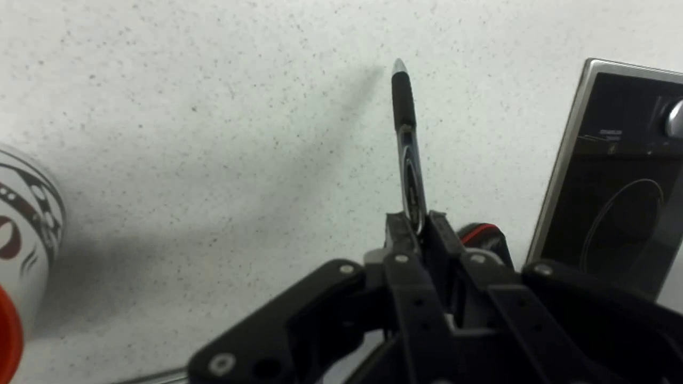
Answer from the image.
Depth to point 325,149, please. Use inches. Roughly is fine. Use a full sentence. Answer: From the viewpoint of this photo, point 325,149 is 10 in away.
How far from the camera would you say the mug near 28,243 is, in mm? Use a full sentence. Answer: From where the picture was taken, the mug near 28,243 is about 148 mm away.
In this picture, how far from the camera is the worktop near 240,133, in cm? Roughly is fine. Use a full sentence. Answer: The depth of the worktop near 240,133 is 23 cm.
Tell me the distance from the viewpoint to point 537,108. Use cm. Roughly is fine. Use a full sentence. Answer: The range from the camera to point 537,108 is 33 cm.
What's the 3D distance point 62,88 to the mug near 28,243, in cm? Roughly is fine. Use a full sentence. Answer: The direct distance between point 62,88 and the mug near 28,243 works out to 8 cm.
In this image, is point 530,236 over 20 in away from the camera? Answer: nope
